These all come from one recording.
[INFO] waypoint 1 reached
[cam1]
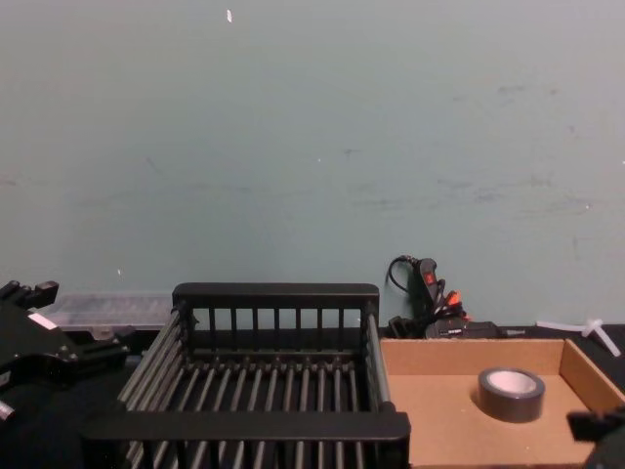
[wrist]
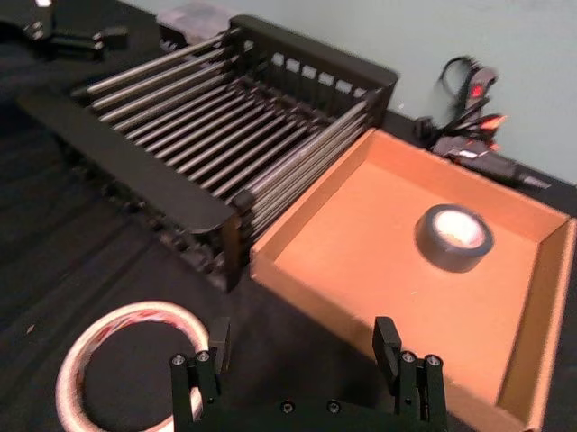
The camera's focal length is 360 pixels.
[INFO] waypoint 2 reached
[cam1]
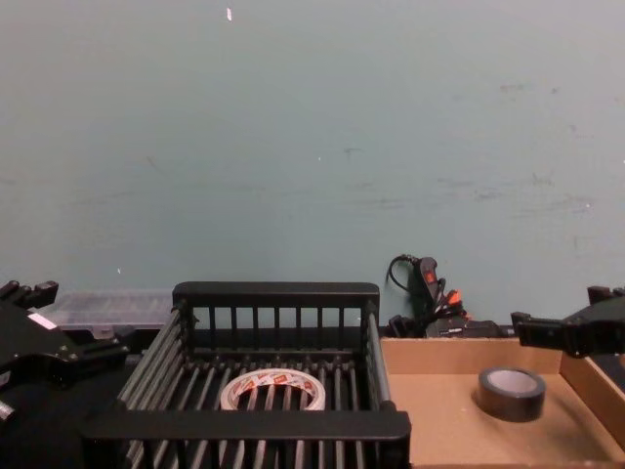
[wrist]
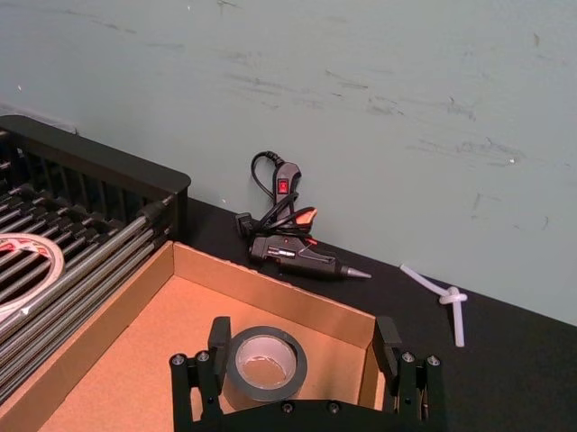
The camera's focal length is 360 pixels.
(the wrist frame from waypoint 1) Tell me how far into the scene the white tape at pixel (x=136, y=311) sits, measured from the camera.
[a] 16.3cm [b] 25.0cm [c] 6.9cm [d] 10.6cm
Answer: b
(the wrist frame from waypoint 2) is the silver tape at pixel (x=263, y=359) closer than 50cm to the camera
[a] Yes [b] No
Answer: a
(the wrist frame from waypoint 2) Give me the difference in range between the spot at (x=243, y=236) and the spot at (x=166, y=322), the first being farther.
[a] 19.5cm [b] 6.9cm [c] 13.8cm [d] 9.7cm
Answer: d
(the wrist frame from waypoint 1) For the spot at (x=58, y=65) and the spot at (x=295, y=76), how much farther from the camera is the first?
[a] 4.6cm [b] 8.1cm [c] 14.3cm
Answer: b
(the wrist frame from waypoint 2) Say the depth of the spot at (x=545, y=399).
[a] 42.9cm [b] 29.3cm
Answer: b
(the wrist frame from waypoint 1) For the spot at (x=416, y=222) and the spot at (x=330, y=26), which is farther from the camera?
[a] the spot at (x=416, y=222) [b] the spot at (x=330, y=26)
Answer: b
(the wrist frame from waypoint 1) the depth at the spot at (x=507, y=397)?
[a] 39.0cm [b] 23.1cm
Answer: b
